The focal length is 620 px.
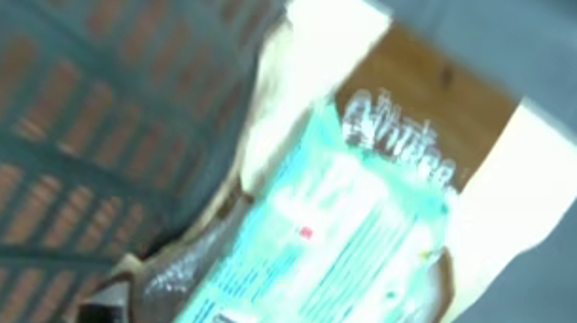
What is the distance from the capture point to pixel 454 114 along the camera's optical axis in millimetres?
279

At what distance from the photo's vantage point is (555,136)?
0.286 m

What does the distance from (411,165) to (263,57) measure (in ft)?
0.275

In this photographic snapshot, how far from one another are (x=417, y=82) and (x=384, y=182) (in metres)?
0.062

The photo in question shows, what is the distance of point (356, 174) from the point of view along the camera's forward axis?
24.1cm

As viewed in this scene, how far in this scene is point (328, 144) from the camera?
0.243 metres

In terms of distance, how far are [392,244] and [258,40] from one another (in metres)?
0.110

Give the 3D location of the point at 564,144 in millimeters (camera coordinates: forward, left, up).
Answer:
(286, -122, 7)

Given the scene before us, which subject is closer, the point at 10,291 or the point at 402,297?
the point at 10,291

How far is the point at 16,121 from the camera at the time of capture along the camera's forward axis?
0.171 m

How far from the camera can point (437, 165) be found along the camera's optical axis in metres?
0.269

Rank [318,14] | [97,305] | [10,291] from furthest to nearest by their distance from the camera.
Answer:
1. [318,14]
2. [97,305]
3. [10,291]

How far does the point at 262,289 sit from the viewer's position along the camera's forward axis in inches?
9.58

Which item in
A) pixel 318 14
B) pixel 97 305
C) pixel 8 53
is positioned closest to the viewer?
pixel 8 53

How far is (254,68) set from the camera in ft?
0.954

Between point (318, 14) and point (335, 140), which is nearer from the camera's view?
point (335, 140)

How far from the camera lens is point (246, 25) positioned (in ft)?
0.873

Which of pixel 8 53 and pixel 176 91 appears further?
pixel 176 91

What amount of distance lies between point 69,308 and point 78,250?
3.6 cm

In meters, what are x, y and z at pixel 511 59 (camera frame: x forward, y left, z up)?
(0.296, -0.102, 0.046)

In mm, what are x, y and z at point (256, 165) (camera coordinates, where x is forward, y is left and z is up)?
(264, 14, -2)

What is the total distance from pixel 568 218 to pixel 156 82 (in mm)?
191

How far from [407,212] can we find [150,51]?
11.3cm
